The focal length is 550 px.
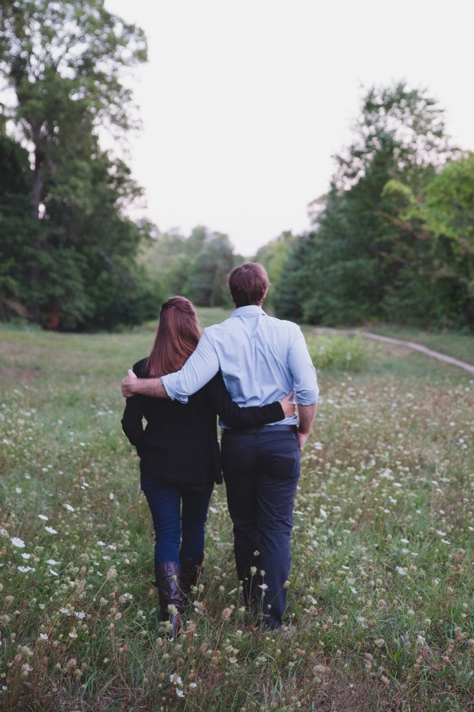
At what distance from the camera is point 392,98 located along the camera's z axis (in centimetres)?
3759

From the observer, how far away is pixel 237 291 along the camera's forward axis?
3.47 metres

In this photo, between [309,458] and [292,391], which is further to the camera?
[309,458]

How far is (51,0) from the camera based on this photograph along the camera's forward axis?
2977cm

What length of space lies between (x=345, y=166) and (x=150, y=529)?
129 feet

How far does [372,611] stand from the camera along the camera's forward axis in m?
3.42

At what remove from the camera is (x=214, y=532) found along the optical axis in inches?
178

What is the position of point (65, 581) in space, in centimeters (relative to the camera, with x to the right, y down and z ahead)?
(-106, 140, 339)

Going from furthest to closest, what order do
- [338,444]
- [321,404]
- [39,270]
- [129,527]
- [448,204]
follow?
[39,270] > [448,204] > [321,404] > [338,444] > [129,527]

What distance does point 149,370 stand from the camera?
11.2 feet

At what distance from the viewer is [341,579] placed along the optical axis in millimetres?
3814

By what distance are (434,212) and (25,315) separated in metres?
22.4

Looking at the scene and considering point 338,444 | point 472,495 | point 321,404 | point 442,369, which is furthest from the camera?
point 442,369

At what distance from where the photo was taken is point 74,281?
34.0 m

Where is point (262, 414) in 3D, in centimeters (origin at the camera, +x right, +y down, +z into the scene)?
(15, 35, 330)

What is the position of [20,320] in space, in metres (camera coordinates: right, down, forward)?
(-12.11, -1.97, 30.55)

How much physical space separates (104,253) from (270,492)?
33.7m

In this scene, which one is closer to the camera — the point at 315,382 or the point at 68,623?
the point at 68,623

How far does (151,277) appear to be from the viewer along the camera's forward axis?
54094 millimetres

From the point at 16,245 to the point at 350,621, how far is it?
32.8 metres

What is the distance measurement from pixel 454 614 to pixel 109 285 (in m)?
37.4

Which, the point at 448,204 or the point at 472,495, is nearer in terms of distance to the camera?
the point at 472,495

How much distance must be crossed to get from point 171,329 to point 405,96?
39.9 metres
